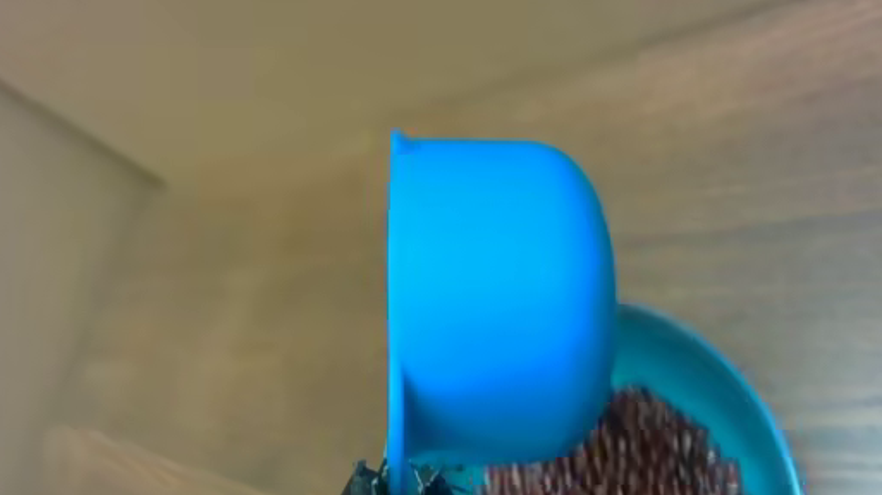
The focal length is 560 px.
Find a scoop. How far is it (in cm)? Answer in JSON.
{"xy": [499, 248], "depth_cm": 10.8}
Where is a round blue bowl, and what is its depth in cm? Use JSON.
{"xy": [667, 361], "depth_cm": 24.9}
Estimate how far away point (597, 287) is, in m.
0.110
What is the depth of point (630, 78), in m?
0.406
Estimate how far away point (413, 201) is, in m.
0.112
